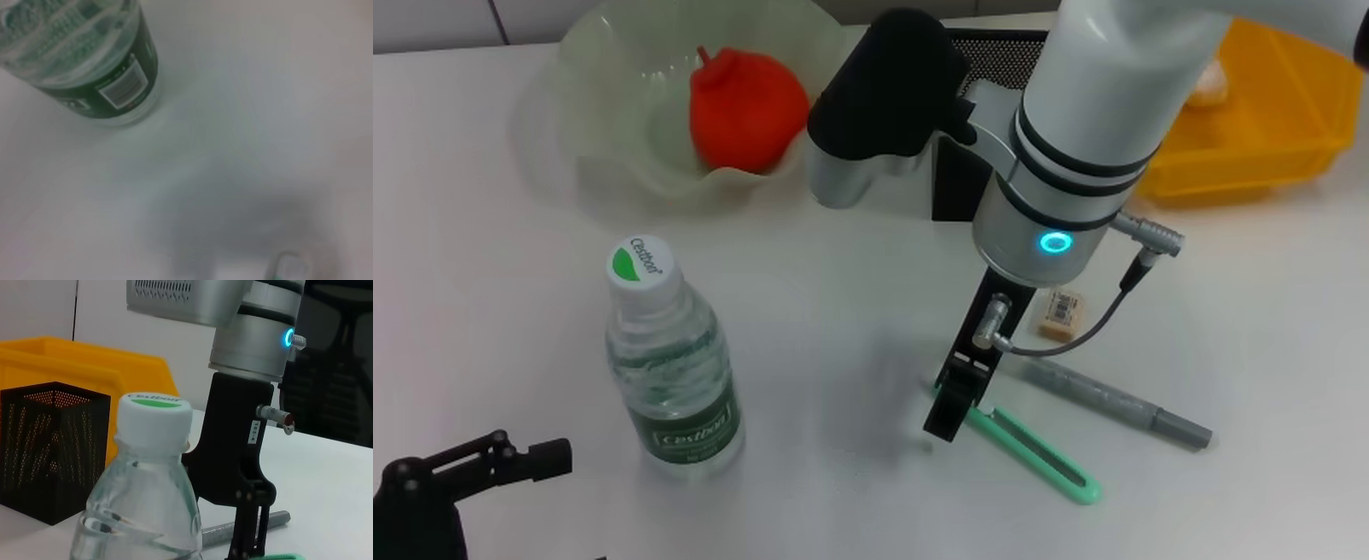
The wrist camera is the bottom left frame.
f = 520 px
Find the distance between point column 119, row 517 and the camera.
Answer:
About 20 centimetres
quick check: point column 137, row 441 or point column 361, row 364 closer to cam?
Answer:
Point column 137, row 441
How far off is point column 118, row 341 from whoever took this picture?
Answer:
About 98 centimetres
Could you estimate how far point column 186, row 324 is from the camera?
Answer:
About 93 centimetres
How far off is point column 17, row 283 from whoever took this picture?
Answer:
About 80 centimetres
